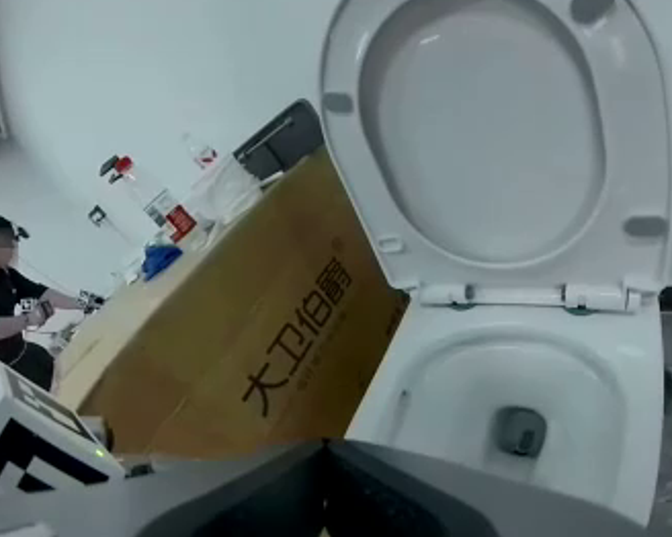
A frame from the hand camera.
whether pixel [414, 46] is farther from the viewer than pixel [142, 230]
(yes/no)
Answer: No
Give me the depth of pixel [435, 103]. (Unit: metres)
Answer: 0.291 m
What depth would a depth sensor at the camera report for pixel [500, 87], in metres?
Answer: 0.246 m
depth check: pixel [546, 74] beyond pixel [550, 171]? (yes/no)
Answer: No
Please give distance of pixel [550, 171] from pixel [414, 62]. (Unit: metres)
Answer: 0.170 m
